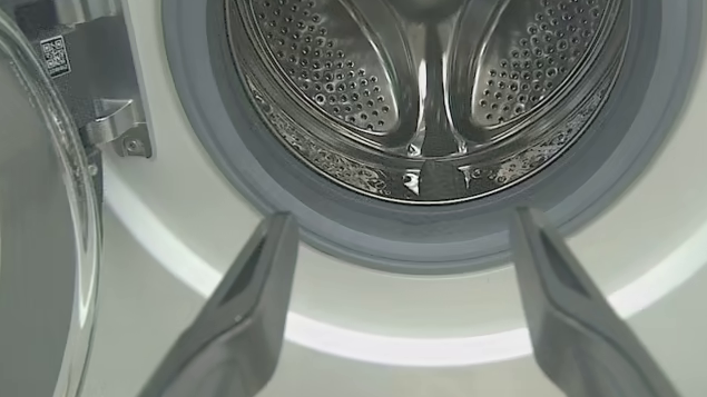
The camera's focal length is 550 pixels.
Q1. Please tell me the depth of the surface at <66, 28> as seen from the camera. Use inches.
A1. 12.0 inches

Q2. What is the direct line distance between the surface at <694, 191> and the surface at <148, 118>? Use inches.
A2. 14.6 inches

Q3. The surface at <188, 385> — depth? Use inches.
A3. 3.0 inches

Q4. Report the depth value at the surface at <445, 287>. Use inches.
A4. 16.4 inches

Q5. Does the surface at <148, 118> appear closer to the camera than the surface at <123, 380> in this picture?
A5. yes

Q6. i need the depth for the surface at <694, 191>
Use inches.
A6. 13.9 inches

